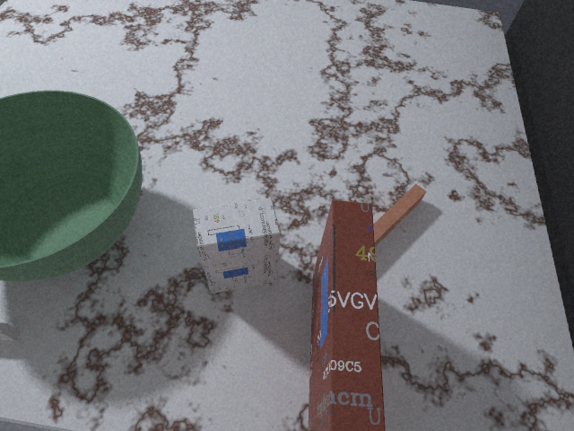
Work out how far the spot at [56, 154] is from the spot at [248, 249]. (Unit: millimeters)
236

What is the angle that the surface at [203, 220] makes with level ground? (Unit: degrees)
0

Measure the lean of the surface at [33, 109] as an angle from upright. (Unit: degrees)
10

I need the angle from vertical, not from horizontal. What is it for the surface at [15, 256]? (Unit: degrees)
41

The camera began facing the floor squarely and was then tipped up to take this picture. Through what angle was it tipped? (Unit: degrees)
32

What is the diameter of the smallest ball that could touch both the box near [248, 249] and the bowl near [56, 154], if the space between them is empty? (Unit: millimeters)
52

